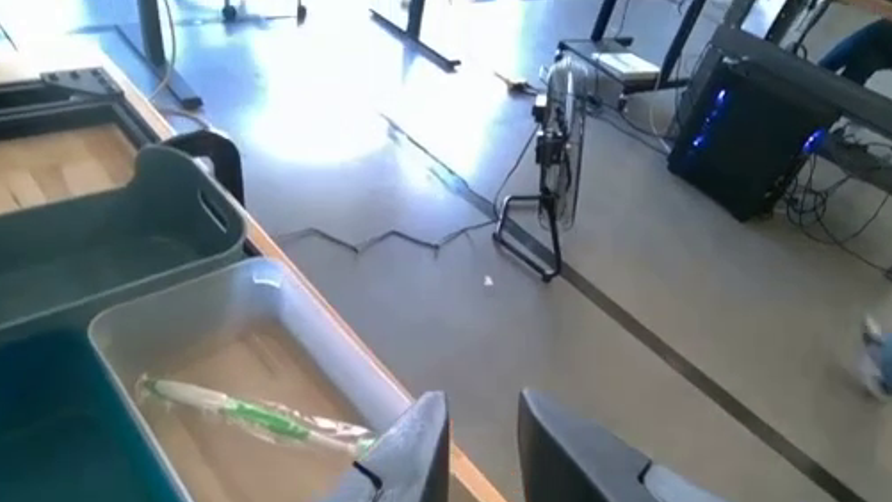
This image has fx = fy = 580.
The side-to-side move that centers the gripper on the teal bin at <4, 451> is 0.265 m left.
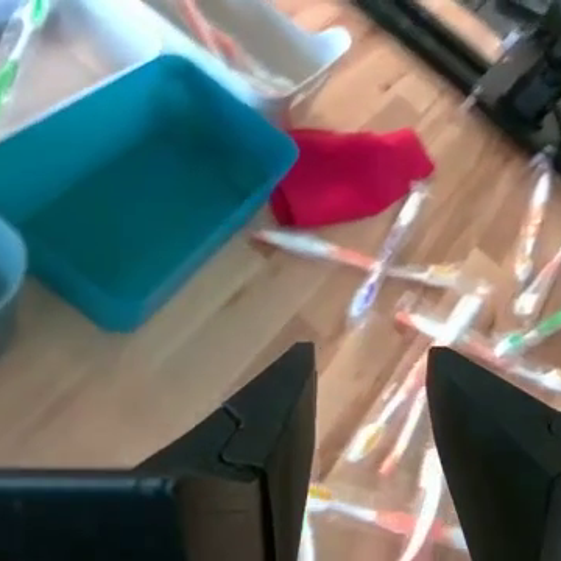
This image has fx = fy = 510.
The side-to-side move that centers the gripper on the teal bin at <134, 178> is 0.156 m left.
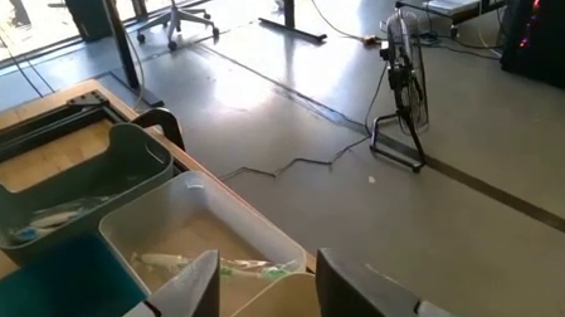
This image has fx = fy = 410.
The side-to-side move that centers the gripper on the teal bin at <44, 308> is 0.206 m left.
